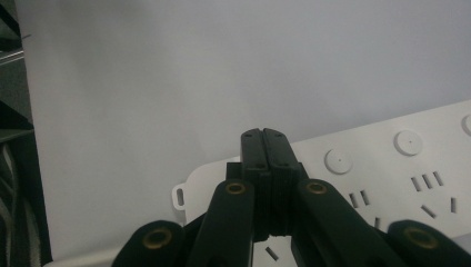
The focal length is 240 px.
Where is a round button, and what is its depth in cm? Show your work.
Pixel: (339, 164)
Edge pixels: (328, 152), (347, 171)
Apparent size = √((347 - 328)² + (171 - 152)²) = 27 px
True size ≈ 1.4 cm
Distance from the camera = focal length · true size / apparent size = 240 · 1.4 / 27 = 12.4 cm
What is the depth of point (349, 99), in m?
0.186
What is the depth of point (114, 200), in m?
0.163
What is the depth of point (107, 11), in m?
0.223
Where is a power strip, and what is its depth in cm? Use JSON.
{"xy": [393, 162], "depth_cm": 13.6}
